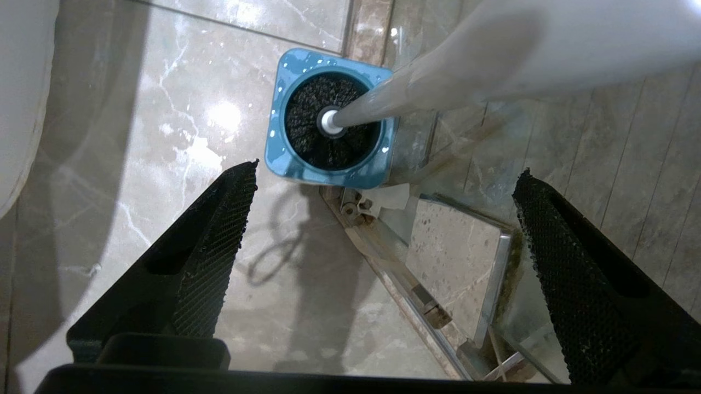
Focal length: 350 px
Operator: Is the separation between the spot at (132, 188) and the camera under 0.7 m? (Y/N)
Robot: Y.
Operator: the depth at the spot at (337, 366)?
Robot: 0.521 m.
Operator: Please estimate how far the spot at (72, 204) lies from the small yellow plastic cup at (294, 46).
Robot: I can't answer that: there isn't a small yellow plastic cup in the photo.
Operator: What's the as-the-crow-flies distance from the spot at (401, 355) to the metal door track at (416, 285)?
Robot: 0.343 m.
